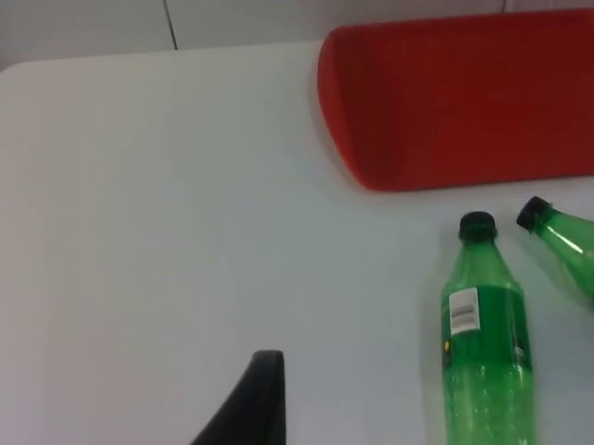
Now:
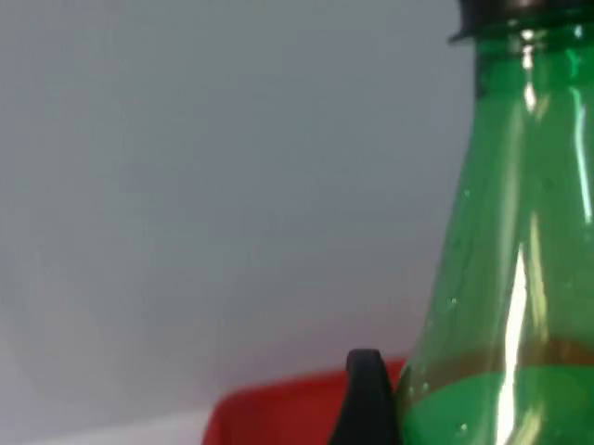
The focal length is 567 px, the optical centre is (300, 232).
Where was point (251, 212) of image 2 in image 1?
out of view
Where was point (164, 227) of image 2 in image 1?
out of view
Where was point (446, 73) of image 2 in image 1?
out of view
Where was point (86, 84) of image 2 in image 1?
out of view
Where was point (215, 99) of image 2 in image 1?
out of view
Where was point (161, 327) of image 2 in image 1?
out of view
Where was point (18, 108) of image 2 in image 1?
out of view
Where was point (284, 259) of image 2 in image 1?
out of view
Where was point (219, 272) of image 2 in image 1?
out of view
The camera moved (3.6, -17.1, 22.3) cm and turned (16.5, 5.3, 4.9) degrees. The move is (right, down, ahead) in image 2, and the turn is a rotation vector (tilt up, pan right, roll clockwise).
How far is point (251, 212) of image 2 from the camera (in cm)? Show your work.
In image 1: out of view, so can't triangulate
Depth ≈ 39.0 cm
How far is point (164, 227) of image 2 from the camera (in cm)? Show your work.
In image 1: out of view, so can't triangulate
Depth ≈ 38.0 cm
